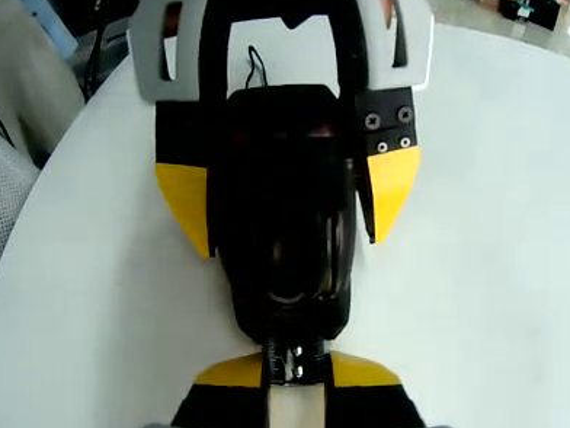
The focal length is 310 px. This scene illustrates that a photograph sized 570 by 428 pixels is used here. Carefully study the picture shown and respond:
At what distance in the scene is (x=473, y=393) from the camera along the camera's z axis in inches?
4.08

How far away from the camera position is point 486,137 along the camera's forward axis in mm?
201

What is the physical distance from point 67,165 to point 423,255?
0.283m

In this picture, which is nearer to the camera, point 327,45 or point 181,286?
point 181,286

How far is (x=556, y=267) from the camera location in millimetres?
132

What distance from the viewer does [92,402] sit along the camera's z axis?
112 millimetres

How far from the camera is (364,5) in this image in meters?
0.076

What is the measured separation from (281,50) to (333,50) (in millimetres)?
57

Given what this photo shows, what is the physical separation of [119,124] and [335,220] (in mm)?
244

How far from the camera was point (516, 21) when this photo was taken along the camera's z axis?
249.2 cm

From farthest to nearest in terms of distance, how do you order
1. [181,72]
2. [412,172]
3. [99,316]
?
1. [99,316]
2. [412,172]
3. [181,72]

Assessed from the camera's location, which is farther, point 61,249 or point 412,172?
point 61,249

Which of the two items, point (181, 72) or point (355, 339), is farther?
point (355, 339)

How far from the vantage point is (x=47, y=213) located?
0.190 meters

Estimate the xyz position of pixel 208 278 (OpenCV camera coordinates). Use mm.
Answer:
(-39, 33, 152)

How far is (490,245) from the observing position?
0.147 metres

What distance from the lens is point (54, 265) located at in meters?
0.162

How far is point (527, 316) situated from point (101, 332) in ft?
0.750

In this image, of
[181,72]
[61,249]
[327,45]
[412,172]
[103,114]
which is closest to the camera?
[181,72]

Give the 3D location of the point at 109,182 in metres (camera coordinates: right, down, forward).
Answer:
(-0.130, -0.023, 0.201)

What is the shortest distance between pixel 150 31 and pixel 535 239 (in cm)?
22.5

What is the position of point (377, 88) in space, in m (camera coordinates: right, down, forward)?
(0.030, -0.042, 0.093)

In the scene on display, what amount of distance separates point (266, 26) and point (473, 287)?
1.258ft
